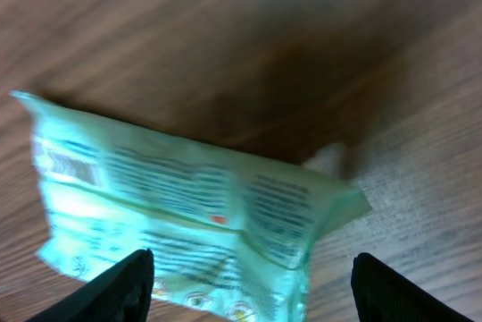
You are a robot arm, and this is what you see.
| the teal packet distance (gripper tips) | 20 millimeters |
